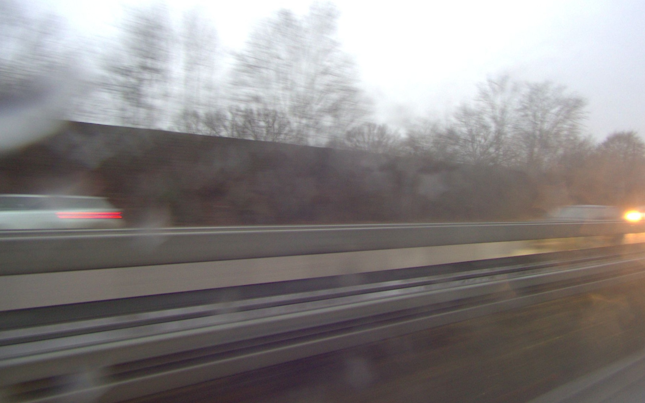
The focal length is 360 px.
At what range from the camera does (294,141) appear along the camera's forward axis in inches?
975

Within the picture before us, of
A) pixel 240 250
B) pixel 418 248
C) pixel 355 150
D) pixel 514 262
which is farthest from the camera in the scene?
pixel 355 150

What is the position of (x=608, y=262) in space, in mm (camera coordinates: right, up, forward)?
(3872, -800, 4845)

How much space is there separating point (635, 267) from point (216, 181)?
20.0 metres

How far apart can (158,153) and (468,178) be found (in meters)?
25.6

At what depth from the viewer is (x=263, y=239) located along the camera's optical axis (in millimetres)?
2410

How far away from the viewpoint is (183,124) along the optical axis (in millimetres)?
21108

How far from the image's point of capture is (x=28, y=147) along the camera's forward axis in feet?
58.1

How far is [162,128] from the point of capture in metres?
22.0

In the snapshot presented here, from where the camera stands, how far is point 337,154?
84.7ft

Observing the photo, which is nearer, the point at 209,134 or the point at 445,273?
the point at 445,273

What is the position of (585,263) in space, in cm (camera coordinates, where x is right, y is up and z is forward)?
(361, -82, 491)

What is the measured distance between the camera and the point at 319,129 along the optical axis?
23314 mm

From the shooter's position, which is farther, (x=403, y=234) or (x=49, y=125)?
(x=49, y=125)

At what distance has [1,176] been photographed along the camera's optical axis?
56.1ft

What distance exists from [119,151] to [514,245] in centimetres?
2184

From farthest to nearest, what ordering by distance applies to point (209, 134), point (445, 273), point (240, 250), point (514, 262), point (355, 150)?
point (355, 150) → point (209, 134) → point (514, 262) → point (445, 273) → point (240, 250)

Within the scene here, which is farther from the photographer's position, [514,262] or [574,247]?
[574,247]

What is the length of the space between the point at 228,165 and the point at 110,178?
6144mm

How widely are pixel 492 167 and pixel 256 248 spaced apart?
3875 centimetres

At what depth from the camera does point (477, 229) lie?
3.69 metres

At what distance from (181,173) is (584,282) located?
20.9m

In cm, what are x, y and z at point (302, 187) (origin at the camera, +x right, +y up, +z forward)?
(-121, 83, 2210)
